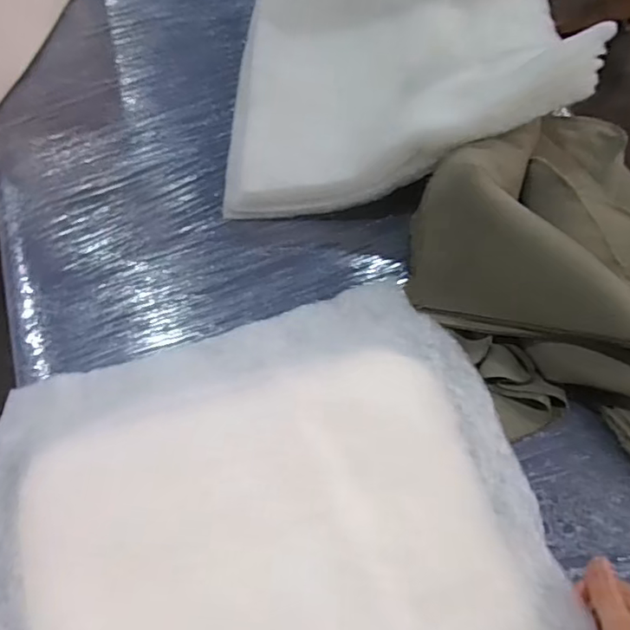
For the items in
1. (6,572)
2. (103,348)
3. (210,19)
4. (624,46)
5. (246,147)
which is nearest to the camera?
(6,572)

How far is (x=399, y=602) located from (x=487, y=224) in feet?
1.34

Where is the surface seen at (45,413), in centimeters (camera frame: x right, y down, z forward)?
(-29.9, 10.9, 62.8)

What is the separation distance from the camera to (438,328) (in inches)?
26.53

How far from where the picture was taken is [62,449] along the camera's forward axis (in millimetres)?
583

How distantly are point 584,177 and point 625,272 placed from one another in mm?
167

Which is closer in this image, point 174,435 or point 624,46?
point 174,435

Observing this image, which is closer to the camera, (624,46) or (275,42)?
(275,42)

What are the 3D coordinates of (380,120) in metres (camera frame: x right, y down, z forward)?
(0.094, -0.278, 0.799)

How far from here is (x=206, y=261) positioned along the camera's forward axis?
78.0cm

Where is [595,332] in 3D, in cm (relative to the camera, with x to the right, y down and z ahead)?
(30.8, 1.9, 62.8)

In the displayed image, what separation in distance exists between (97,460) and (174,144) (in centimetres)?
50.3

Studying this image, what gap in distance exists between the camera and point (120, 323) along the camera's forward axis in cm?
73.3

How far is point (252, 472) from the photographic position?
0.58 metres

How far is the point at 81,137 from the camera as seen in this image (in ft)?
2.81

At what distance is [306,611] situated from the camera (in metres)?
0.54

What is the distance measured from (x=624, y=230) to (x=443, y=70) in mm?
348

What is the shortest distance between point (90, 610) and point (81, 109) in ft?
2.34

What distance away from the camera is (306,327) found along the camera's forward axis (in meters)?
0.69

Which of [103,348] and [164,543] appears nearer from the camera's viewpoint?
[164,543]

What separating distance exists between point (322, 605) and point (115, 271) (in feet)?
1.61

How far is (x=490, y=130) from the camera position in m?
0.70

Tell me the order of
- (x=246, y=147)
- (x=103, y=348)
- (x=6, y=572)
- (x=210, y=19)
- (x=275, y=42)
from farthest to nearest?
1. (x=210, y=19)
2. (x=275, y=42)
3. (x=246, y=147)
4. (x=103, y=348)
5. (x=6, y=572)
